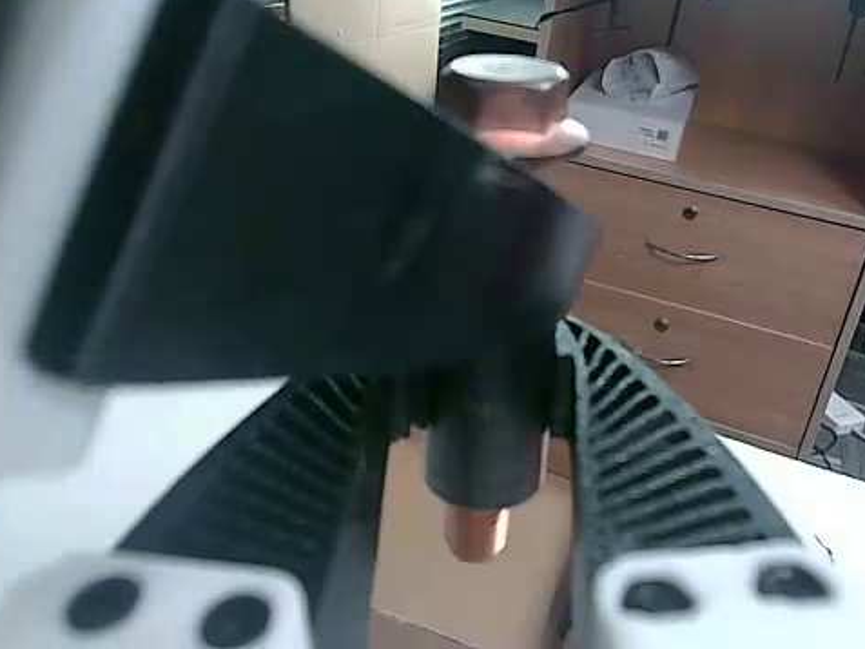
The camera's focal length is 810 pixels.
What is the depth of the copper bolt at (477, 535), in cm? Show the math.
Real size ≈ 1.1 cm
Opposite edges: (445, 533), (507, 538)
Size in pixels = √((507 − 445)² + (538 − 533)²) = 62 px
Depth = focal length × real size / size in pixels = 810 × 1.1 / 62 = 14.4 cm
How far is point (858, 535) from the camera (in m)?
0.400
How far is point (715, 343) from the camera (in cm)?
116.5
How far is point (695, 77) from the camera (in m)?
1.270
